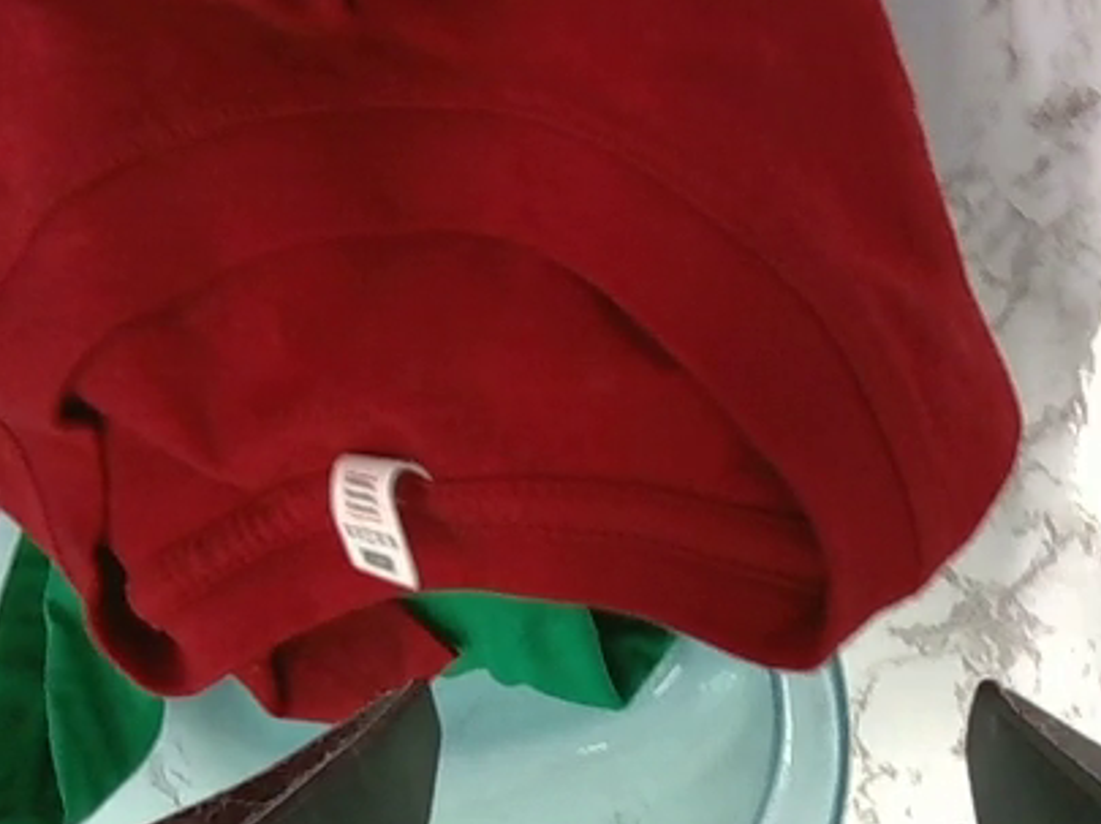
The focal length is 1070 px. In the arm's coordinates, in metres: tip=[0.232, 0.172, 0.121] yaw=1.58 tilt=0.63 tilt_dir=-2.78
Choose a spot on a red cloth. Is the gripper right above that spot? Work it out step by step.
Red cloth: at (550, 210)
Spot straight below the gripper: (731, 665)
Gap right in the image ≈ -0.026 m
Gap up in the image ≈ 0.069 m
Image right, in the arm's axes = (cos(yaw), sin(yaw)) = (cos(1.58), sin(1.58)) = (-0.009, 1.000)
Image up, in the arm's axes = (-sin(yaw), cos(yaw)) = (-1.000, -0.009)
Move = gap right * image right + gap up * image up = -0.026 * (-0.009, 1.000) + 0.069 * (-1.000, -0.009) = (-0.069, -0.027) m
Goal = tip + move = (0.232, 0.172) + (-0.069, -0.027) = (0.163, 0.145) m
Length of the move = sqrt((-0.069)^2 + (-0.027)^2) = 0.074 m
Lined up (within 0.02 m)? 0.074 >= 0.02, so no
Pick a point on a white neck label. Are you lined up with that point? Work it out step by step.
White neck label: at (365, 482)
Spot straight below the gripper: (731, 665)
Gap right in the image ≈ -0.060 m
Gap up in the image ≈ 0.028 m
Image right, in the arm's axes = (cos(yaw), sin(yaw)) = (cos(1.58), sin(1.58)) = (-0.009, 1.000)
Image up, in the arm's axes = (-sin(yaw), cos(yaw)) = (-1.000, -0.009)
Move = gap right * image right + gap up * image up = -0.060 * (-0.009, 1.000) + 0.028 * (-1.000, -0.009) = (-0.027, -0.060) m
Goal = tip + move = (0.232, 0.172) + (-0.027, -0.060) = (0.205, 0.112) m
Length of the move = sqrt((-0.027)^2 + (-0.060)^2) = 0.066 m
Lined up (within 0.02 m)? 0.066 >= 0.02, so no
